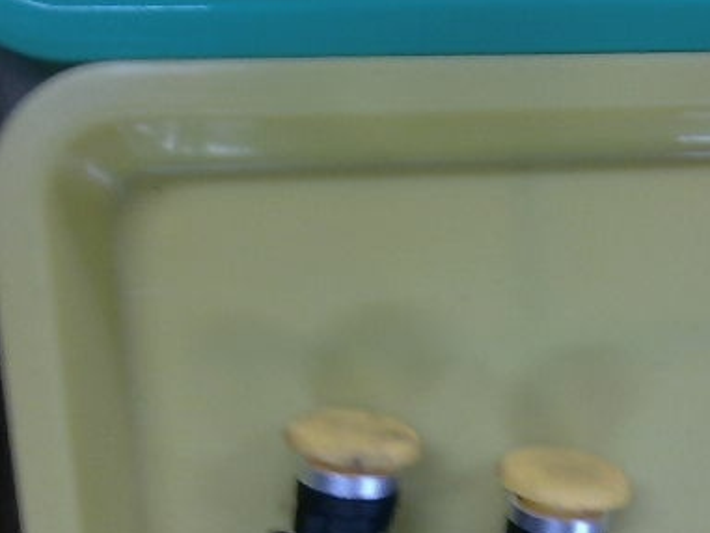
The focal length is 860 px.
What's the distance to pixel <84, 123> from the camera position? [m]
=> Approx. 0.227 meters
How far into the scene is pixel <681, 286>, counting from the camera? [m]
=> Approx. 0.258 meters
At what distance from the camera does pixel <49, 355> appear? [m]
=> Approx. 0.231 meters
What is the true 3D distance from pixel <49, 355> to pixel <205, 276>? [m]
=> Approx. 0.048 meters
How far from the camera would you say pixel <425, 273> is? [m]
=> Approx. 0.257 meters
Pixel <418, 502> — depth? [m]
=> Approx. 0.262 meters
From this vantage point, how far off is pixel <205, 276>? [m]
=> Approx. 0.257 meters
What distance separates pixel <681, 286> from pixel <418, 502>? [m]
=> Approx. 0.106 meters
